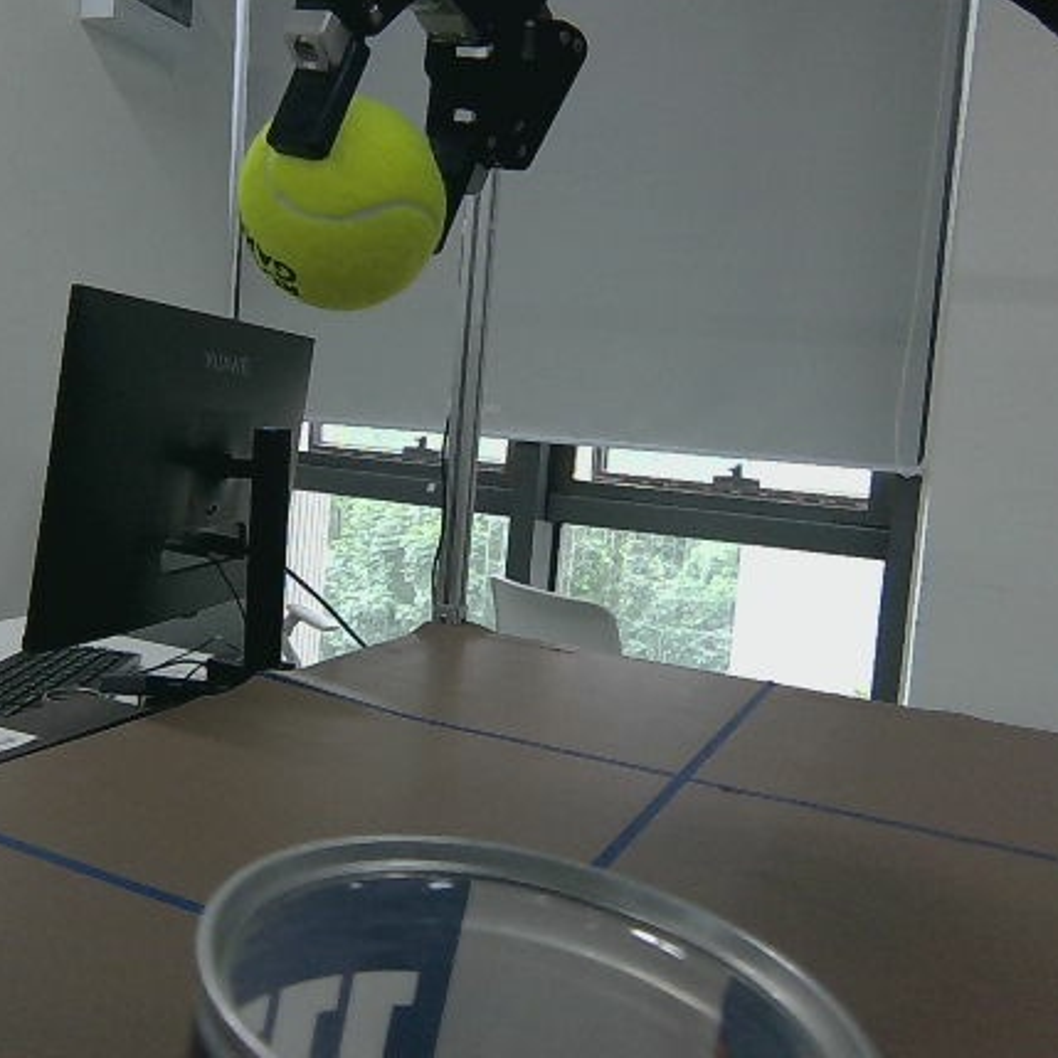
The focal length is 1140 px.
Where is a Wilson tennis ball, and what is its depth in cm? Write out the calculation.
Position in the image: (341, 225)
Edge pixels: (247, 244), (439, 174)
Apparent span = sqrt((439 - 247)^2 + (244 - 174)^2) = 204 px
Physical span: about 6.3 cm
Depth = focal length * physical span / apparent span = 1140 * 6.3 / 204 = 35.2 cm
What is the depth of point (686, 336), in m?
2.409
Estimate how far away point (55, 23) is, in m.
2.254
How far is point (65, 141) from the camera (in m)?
2.304
